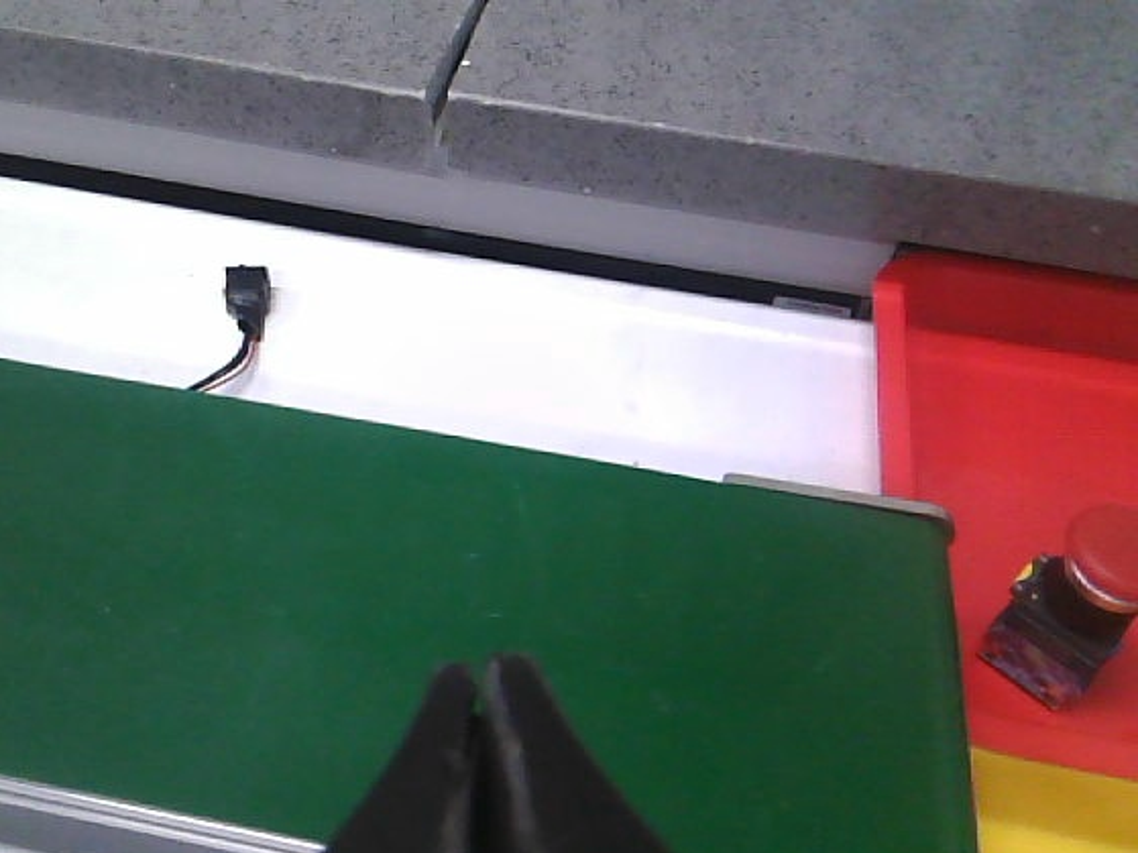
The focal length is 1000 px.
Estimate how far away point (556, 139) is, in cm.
45.3
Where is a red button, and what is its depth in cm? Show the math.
Location: (1104, 530)
Endpoints: (1101, 505), (1101, 593)
Apparent size = 593 - 505 = 88 px
True size: about 3.1 cm
Depth = focal length * true size / apparent size = 1000 * 3.1 / 88 = 35.2 cm
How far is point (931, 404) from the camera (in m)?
0.466
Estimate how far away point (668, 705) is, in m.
0.302
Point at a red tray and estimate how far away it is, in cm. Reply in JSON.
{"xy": [1008, 361], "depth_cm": 48.3}
